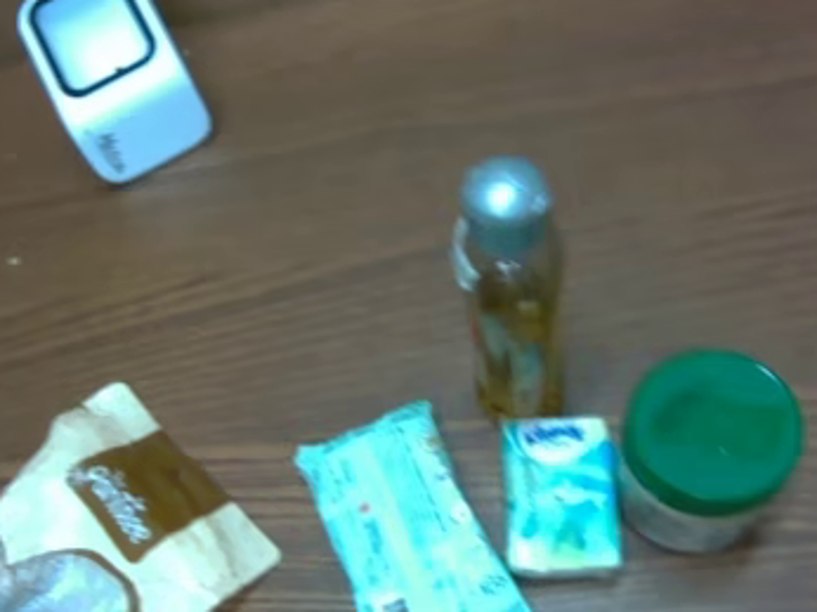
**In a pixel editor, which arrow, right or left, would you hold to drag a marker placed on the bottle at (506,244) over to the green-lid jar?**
right

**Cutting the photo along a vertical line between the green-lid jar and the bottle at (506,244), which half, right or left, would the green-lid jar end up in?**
right

